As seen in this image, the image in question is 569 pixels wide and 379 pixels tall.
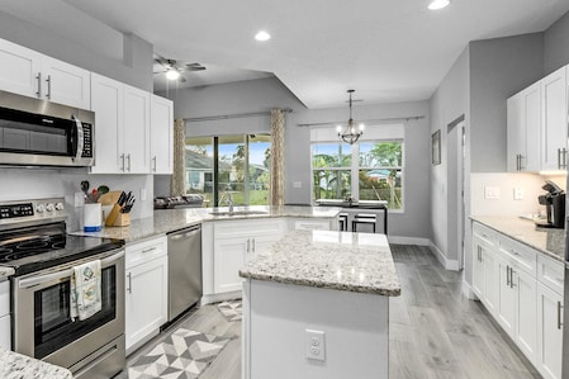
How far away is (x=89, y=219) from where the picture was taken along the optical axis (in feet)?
8.18

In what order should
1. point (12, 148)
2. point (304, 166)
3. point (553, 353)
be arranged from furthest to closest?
point (304, 166)
point (553, 353)
point (12, 148)

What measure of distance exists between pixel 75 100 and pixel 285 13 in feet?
6.18

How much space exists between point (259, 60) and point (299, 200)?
133 inches

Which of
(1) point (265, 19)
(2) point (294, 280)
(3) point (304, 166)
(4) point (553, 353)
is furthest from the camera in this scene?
(3) point (304, 166)

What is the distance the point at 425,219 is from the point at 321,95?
306 cm

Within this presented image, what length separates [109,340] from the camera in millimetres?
2120

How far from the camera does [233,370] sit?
7.76 ft

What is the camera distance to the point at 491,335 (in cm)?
316

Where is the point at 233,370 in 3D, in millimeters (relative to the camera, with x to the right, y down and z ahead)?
(-360, 1213, 2365)

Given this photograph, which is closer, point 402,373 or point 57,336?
point 57,336

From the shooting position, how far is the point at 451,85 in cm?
476

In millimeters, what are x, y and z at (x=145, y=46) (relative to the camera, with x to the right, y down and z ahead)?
(-1453, -1491, 3289)

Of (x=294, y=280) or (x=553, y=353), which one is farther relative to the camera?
(x=553, y=353)

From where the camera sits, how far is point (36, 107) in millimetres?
1906

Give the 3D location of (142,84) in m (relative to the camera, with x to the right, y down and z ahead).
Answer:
(-1.46, -1.08, 3.27)

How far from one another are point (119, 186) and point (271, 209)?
73.0 inches

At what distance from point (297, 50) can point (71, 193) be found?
2774 millimetres

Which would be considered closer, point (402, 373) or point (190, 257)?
point (402, 373)

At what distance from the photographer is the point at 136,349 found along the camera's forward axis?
2500mm

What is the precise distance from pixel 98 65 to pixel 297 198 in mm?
4730

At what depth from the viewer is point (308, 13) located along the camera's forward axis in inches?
116

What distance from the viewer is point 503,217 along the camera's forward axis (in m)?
3.77
